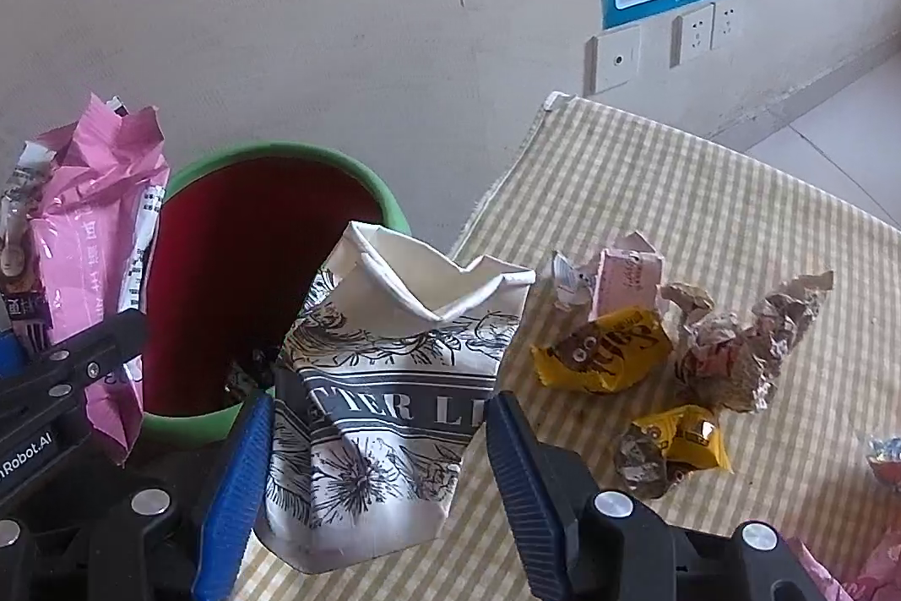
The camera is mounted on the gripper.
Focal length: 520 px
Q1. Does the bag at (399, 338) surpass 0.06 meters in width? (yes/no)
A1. No.

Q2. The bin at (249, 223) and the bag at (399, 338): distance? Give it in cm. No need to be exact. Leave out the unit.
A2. 35

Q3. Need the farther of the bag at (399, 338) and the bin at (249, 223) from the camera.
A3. bin

